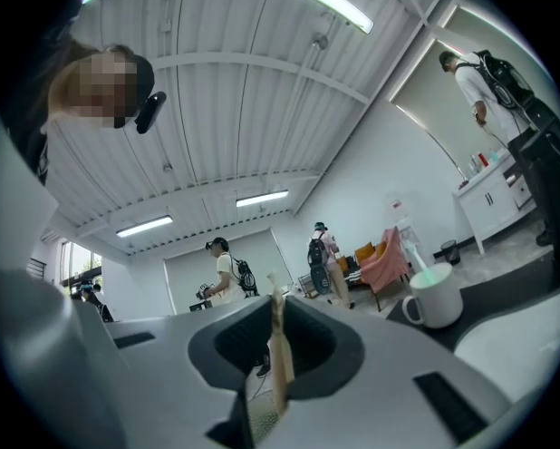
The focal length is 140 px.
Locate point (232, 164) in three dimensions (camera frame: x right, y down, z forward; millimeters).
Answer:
(-815, -1027, 2167)

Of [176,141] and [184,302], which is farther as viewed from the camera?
[184,302]

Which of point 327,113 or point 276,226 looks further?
point 276,226

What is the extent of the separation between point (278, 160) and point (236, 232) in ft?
8.203

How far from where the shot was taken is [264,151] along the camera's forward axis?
87.16 inches

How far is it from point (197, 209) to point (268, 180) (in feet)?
5.477

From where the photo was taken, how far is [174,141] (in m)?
1.361

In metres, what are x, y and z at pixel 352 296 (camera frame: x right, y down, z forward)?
(1.394, 1.368, 2.225)

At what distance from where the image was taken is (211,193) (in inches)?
89.41

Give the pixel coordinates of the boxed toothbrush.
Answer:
(280, 363)

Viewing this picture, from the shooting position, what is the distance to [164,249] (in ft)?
10.566

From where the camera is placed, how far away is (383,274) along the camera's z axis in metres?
1.364

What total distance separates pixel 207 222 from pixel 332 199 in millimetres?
3289

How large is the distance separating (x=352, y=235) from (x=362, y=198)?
0.900m

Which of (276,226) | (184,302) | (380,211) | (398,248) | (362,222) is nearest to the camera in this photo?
(398,248)

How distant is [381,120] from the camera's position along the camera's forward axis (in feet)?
5.619

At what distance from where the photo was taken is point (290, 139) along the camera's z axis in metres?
2.164

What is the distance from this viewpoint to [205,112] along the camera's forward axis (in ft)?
4.092
